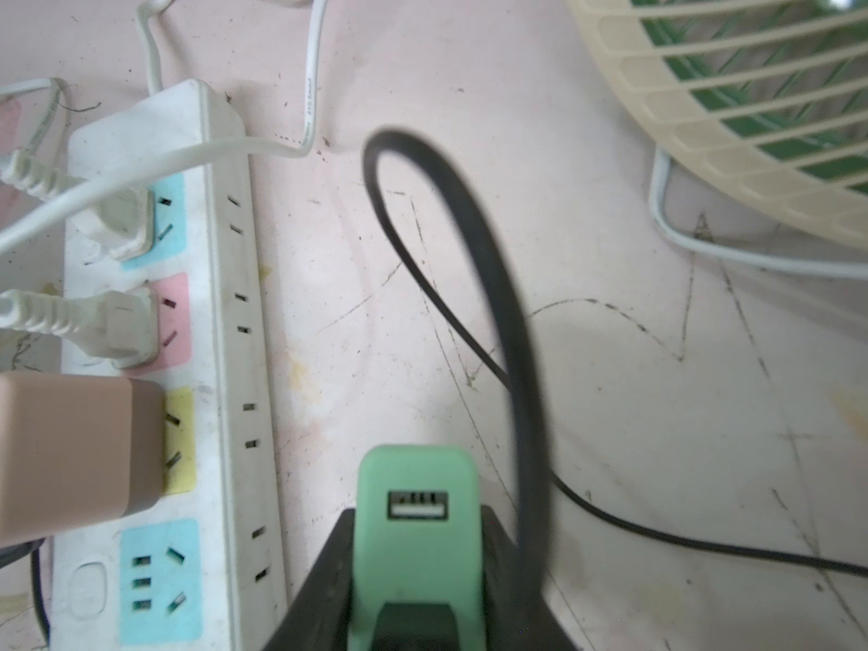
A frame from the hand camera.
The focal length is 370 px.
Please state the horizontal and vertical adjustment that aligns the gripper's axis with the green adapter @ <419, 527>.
0 cm to the right, then 2 cm up
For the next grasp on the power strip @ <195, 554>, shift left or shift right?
left
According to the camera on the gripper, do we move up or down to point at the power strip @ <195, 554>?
down
